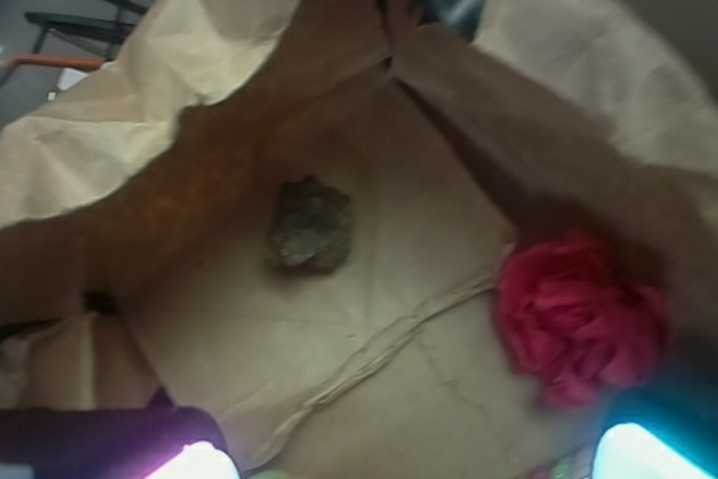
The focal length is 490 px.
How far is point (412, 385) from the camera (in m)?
0.208
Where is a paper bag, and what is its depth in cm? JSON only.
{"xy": [384, 351], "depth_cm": 20.7}
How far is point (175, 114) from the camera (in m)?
0.092
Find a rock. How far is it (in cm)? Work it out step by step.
Position in the image: (310, 222)
Edges: (272, 222), (351, 228)
Size in the image = sqrt((351 - 272)^2 + (228 - 222)^2) = 79 px
Physical size: about 3.1 cm
Distance = focal length * physical size / size in the image = 490 * 3.1 / 79 = 19.2 cm
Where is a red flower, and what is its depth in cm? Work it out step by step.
Position in the image: (582, 318)
Edges: (549, 240), (613, 388)
Size in the image = sqrt((613 - 549)^2 + (388 - 240)^2) = 161 px
Physical size: about 5.7 cm
Distance = focal length * physical size / size in the image = 490 * 5.7 / 161 = 17.3 cm
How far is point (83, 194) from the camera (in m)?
0.091
